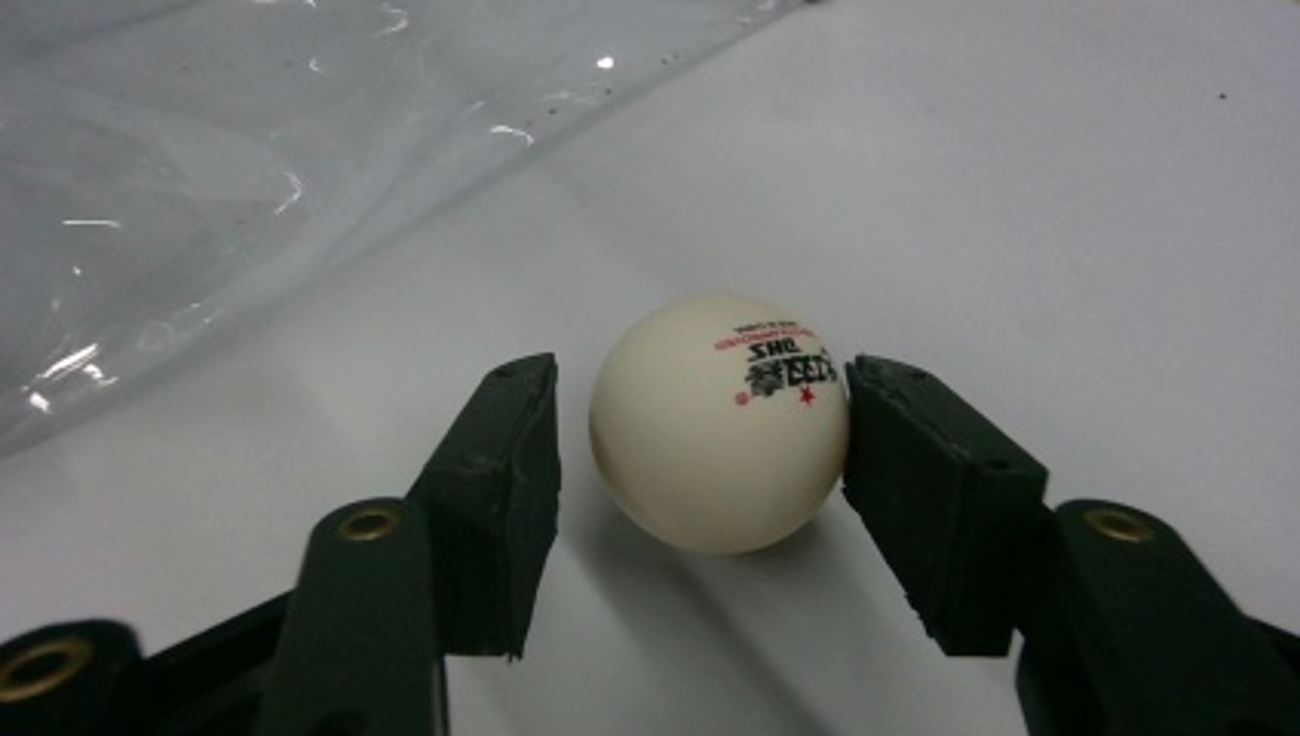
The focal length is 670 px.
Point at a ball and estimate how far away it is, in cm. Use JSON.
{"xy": [722, 421], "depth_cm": 7.6}
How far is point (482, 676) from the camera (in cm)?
10.6
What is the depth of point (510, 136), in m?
0.16
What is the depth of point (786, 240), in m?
0.14
